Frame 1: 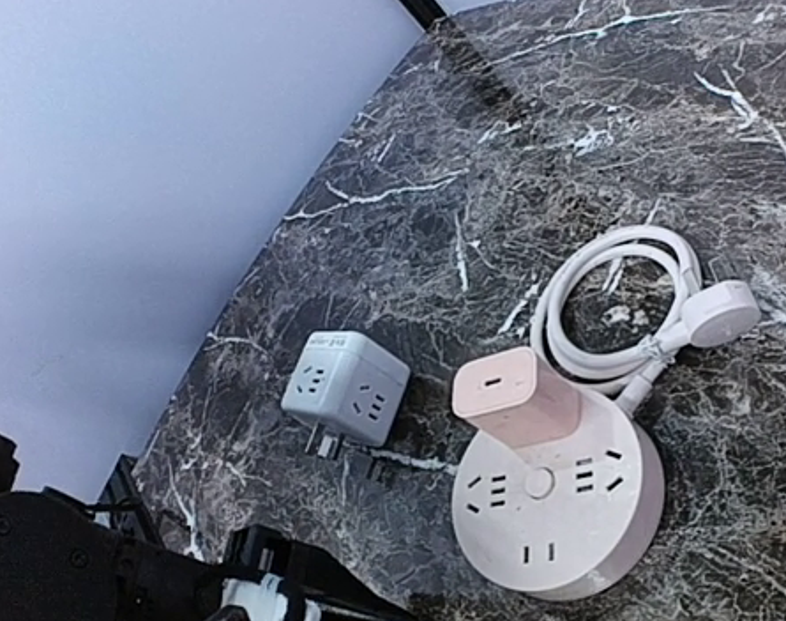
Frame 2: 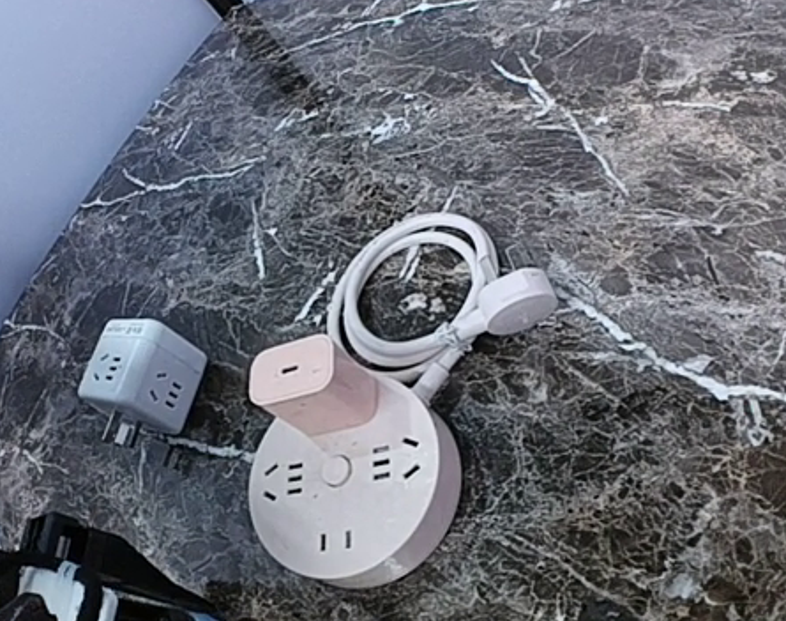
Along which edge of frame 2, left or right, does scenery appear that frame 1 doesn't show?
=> Right
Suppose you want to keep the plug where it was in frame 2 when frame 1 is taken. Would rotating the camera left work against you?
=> Yes
